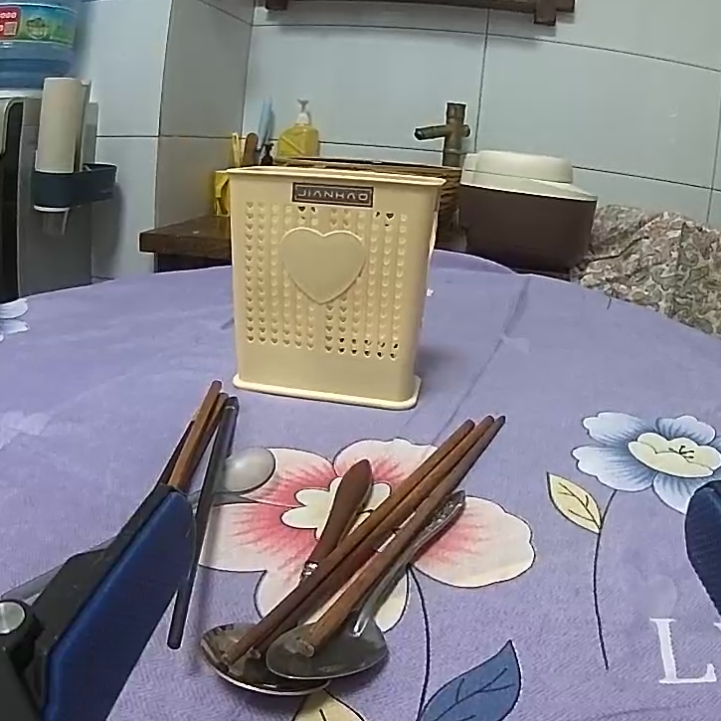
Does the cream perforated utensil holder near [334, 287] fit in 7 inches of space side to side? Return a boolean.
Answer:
true
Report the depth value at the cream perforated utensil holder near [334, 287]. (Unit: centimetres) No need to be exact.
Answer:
~40 centimetres
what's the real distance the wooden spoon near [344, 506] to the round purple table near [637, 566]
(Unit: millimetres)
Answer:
~145 millimetres
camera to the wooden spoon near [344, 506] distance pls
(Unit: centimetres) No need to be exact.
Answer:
~29 centimetres
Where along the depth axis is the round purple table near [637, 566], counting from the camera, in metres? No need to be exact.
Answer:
~0.26 metres
